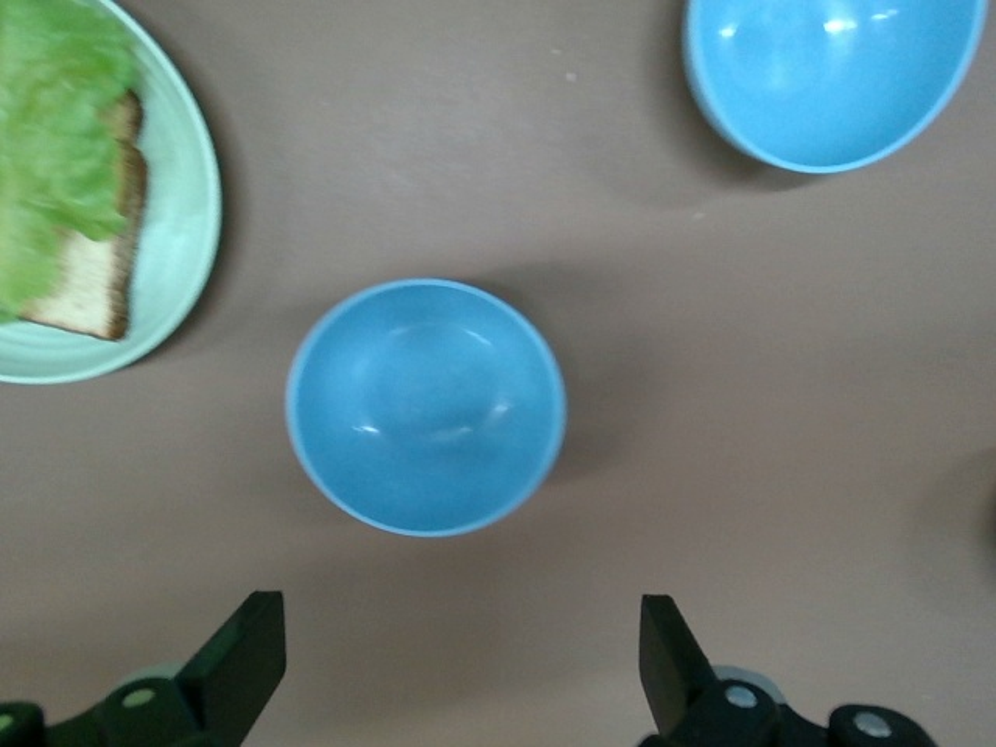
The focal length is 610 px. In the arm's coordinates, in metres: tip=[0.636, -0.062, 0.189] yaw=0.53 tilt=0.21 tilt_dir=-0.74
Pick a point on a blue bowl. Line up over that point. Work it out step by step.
Blue bowl: pixel (427, 403)
Going straight down, the gripper lands at: (462, 399)
Gap right in the picture ≈ -0.021 m
Gap up in the picture ≈ -0.002 m
Picture right, in the arm's axes = (cos(yaw), sin(yaw)) = (cos(0.53), sin(0.53)) = (0.863, 0.506)
Picture up, in the arm's axes = (-sin(yaw), cos(yaw)) = (-0.506, 0.863)
Move = gap right × picture right + gap up × picture up = -0.021 × (0.863, 0.506) + (-0.002) × (-0.506, 0.863) = (-0.017, -0.012) m
Goal = tip + move = (0.636, -0.062) + (-0.017, -0.012) = (0.619, -0.074) m
Length of the move = √((-0.017)² + (-0.012)²) = 0.021 m
Lined up before the move (within 0.02 m)? 0.021 ≥ 0.02, so no
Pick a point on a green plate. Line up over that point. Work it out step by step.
Green plate: pixel (181, 226)
Going straight down, the gripper lands at: (462, 399)
Gap right in the picture ≈ -0.142 m
Gap up in the picture ≈ 0.097 m
Picture right, in the arm's axes = (cos(yaw), sin(yaw)) = (cos(0.53), sin(0.53)) = (0.863, 0.506)
Picture up, in the arm's axes = (-sin(yaw), cos(yaw)) = (-0.506, 0.863)
Move = gap right × picture right + gap up × picture up = -0.142 × (0.863, 0.506) + 0.097 × (-0.506, 0.863) = (-0.172, 0.012) m
Goal = tip + move = (0.636, -0.062) + (-0.172, 0.012) = (0.464, -0.050) m
Length of the move = √((-0.172)² + 0.012²) = 0.172 m
Lined up before the move (within 0.02 m)? 0.172 ≥ 0.02, so no
